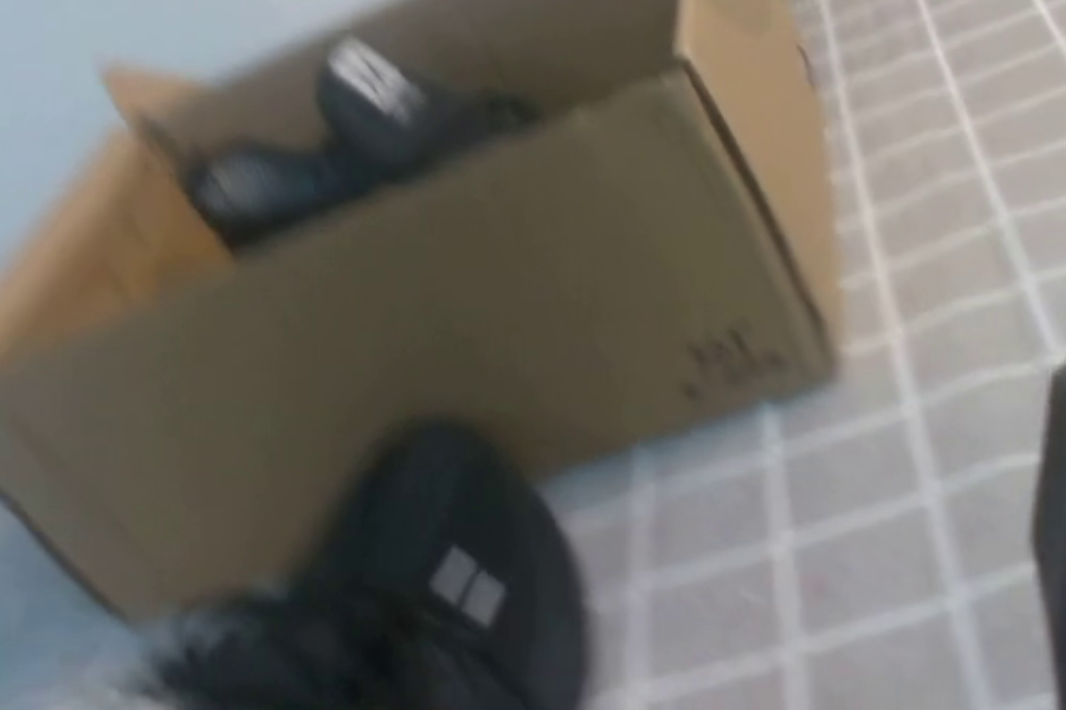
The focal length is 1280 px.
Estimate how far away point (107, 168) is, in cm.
59.2
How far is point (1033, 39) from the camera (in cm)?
56.7
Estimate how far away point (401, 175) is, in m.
0.550
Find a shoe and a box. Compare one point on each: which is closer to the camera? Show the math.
Shoe: pixel (437, 594), depth ≈ 35.4 cm
Box: pixel (611, 279), depth ≈ 41.6 cm
Depths: 35.4 < 41.6
Closer to the camera: shoe
